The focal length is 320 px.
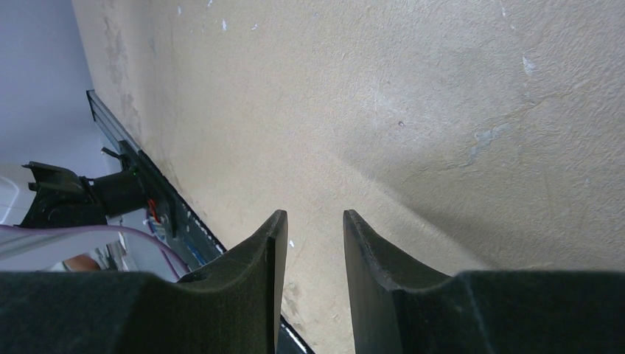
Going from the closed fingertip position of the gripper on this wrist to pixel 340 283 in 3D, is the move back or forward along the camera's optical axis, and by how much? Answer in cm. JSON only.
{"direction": "forward", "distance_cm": 6.6}

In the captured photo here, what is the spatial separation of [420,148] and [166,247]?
47.3 cm

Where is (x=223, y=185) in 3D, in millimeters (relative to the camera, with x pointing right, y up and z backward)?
(-90, -3, -304)

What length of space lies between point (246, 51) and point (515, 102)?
0.165 meters

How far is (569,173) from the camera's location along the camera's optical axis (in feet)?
0.340

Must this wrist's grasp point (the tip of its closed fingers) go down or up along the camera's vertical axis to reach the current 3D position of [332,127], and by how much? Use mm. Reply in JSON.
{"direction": "up", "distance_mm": 45}

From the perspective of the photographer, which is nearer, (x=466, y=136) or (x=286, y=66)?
(x=466, y=136)

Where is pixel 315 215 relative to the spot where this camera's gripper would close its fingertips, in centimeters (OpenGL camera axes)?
(0.0, -0.7, -6.3)

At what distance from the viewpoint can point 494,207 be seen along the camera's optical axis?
124 mm

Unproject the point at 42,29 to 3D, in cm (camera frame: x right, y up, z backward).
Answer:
(-45.8, 25.3, -52.5)

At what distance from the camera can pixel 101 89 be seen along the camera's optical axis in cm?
56.0

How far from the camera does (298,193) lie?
21.9 centimetres

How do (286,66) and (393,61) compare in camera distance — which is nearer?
(393,61)

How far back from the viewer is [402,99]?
139mm

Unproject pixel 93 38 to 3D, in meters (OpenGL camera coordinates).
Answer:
(-0.349, 0.223, -0.489)

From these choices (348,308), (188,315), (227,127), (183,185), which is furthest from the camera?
(183,185)

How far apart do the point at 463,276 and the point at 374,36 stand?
129 mm

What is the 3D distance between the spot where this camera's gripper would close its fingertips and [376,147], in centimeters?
4.5

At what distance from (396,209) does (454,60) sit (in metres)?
0.073

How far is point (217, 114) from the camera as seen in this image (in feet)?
0.877

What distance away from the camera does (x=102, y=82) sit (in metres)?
0.532

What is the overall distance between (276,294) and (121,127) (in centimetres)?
55.4

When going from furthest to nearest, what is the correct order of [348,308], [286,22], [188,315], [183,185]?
[183,185]
[348,308]
[286,22]
[188,315]

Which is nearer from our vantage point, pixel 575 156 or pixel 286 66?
pixel 575 156

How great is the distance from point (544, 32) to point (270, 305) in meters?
0.117

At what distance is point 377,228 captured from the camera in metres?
0.174

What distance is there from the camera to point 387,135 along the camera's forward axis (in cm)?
15.1
